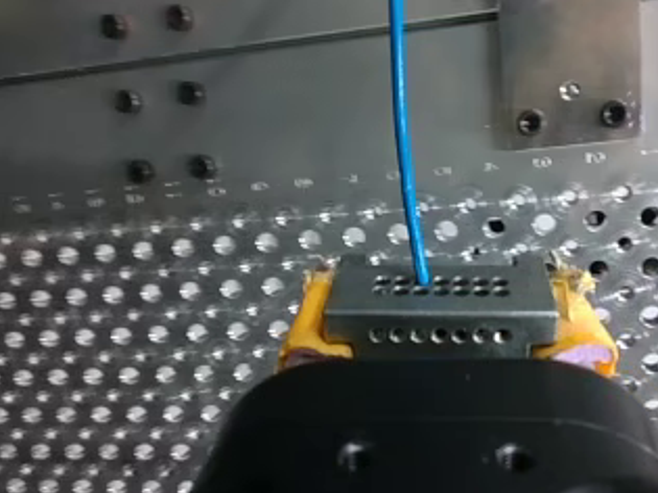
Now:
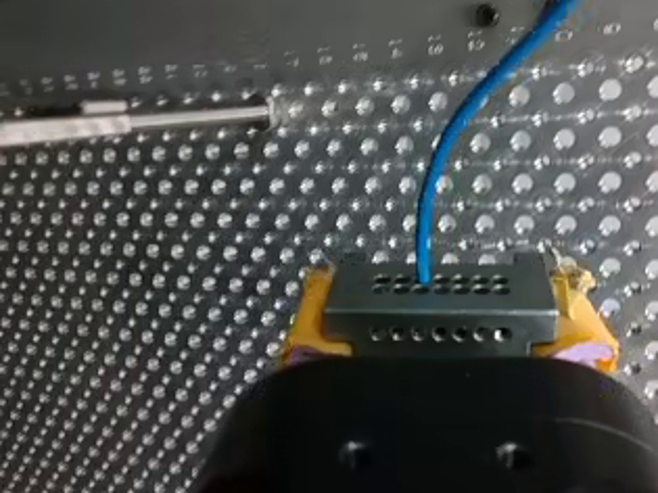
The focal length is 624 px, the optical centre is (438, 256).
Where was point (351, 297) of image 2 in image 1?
on the gripper
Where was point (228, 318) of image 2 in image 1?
out of view
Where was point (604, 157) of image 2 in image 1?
[271, 306]
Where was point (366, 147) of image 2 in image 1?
[39, 299]
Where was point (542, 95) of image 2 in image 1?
[204, 247]
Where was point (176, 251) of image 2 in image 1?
out of view
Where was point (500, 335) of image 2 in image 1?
moved
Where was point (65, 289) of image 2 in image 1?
out of view
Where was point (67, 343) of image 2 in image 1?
out of view
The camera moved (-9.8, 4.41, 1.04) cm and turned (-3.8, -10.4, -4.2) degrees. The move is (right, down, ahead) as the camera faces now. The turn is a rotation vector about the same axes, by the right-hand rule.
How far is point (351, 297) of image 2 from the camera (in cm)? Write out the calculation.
Same point in image 1: it moves with the camera, so can't triangulate
Depth by eye ≈ 12.1 cm
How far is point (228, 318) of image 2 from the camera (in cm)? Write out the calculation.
Same point in image 1: out of view, so can't triangulate
Depth by eye ≈ 38.9 cm
